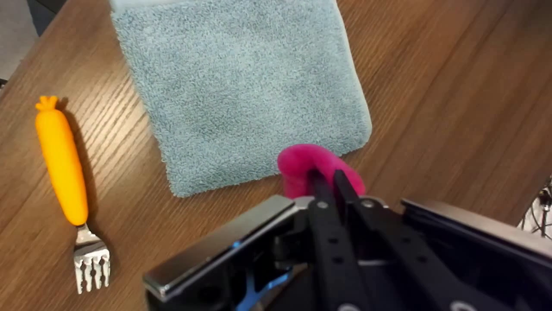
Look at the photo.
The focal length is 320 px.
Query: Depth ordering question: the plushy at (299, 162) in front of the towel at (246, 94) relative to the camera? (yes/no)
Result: Yes.
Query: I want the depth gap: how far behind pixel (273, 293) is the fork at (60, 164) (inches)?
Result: 4.8
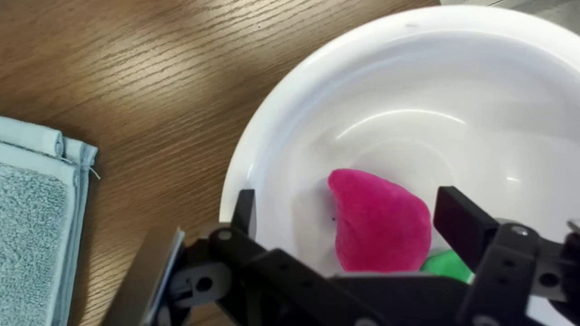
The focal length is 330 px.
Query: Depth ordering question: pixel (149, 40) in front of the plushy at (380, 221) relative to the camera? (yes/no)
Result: No.
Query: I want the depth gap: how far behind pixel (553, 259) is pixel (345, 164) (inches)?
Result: 4.1
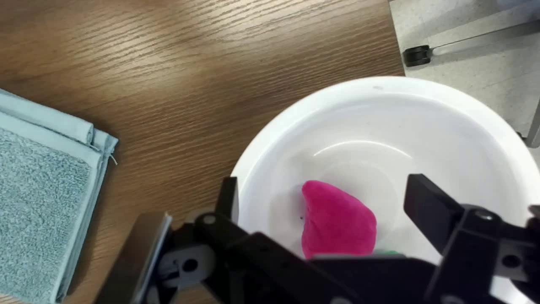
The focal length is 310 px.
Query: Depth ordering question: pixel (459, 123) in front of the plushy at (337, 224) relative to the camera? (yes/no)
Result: Yes.
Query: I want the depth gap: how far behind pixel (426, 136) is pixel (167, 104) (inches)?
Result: 1.8
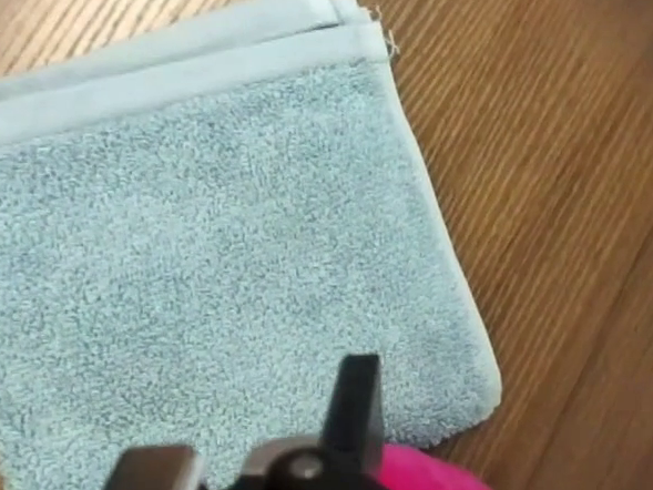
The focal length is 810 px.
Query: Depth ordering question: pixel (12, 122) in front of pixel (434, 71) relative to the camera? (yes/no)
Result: Yes.
